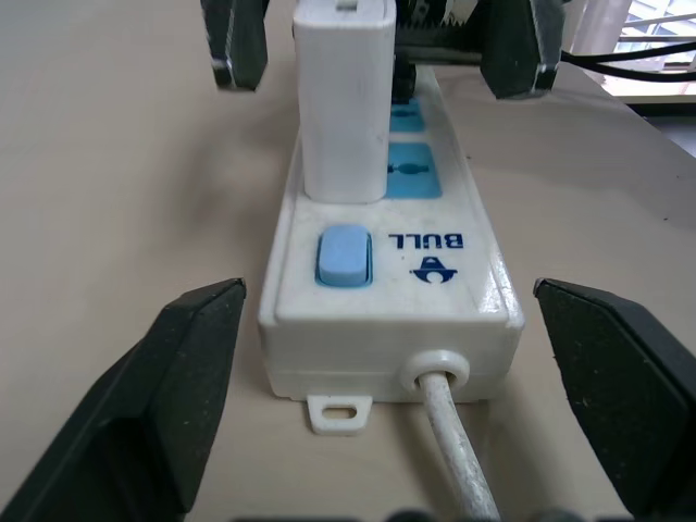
What distance is the spot at pixel (463, 273) from the camera at? 10.5cm.
For this image, is the light blue switch at (343, 256) less than 4.5cm away from the camera? Reply YES or NO. NO.
how far away is the white charger at (343, 97) from the light blue switch at (343, 256) 3.8cm.
What's the camera's distance to the white charger at (343, 97)? 10.3cm.
What's the depth of the spot at pixel (359, 425) in this frame? 10.5cm.
The spot at pixel (357, 263) is how far from the camera? 10.1cm.
Depth order question: does the spot at pixel (543, 186) come after the spot at pixel (421, 295) going away from the camera? Reply YES or NO. YES.
